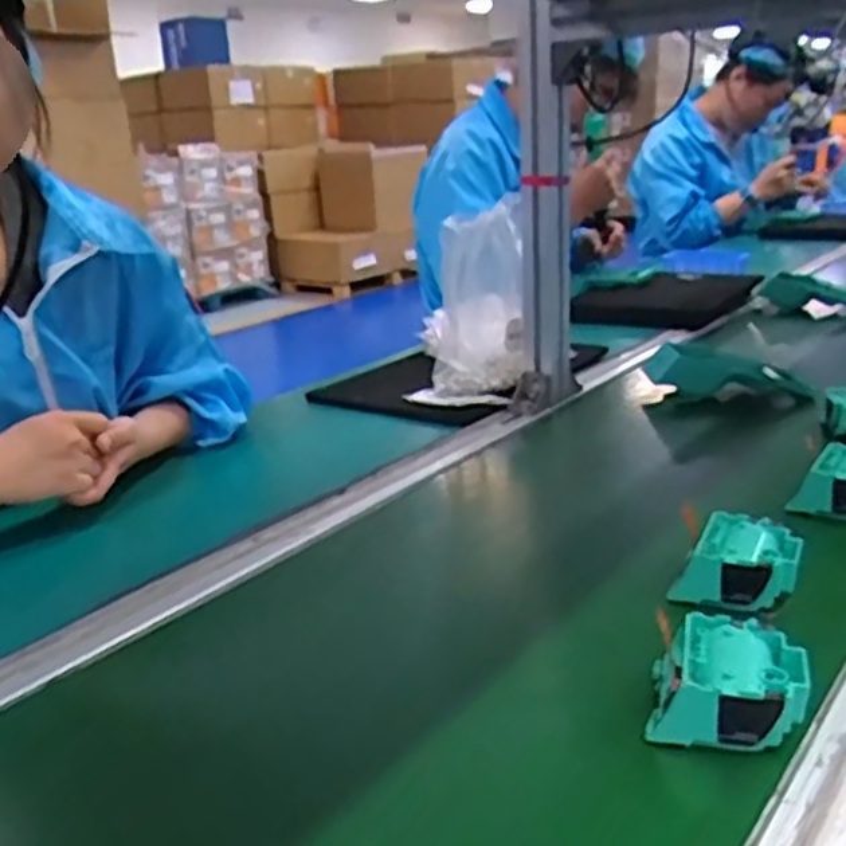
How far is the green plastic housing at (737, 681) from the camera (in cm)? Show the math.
Edge pixels: (652, 678), (810, 678)
Real size ~ 8.8 cm
Size in pixels = 810 - 652 = 158 px
Focal length ~ 880 px
Depth = focal length * real size / size in pixels = 880 * 8.8 / 158 = 49.0 cm
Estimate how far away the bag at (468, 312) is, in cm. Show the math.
Edge pixels: (508, 194), (467, 405)
Real size ~ 26.0 cm
Size in pixels = sqrt((508 - 467)**2 + (405 - 194)**2) = 215 px
Depth = focal length * real size / size in pixels = 880 * 26.0 / 215 = 106.4 cm
